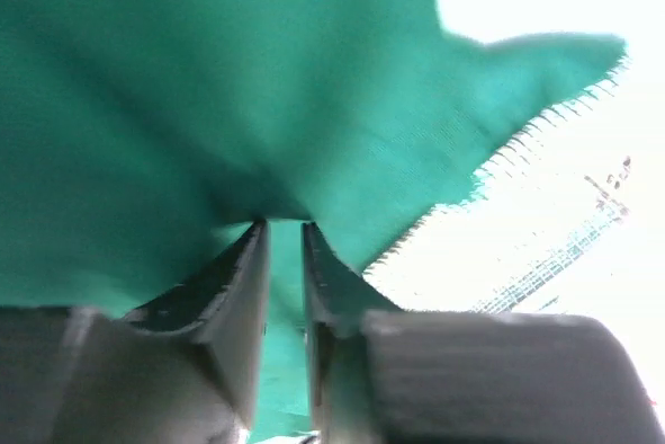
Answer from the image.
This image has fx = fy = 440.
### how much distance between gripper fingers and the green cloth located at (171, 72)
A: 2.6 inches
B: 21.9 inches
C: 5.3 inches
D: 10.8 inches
A

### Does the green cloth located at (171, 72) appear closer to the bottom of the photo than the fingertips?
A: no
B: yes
A

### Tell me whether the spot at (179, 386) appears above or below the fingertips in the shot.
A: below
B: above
A

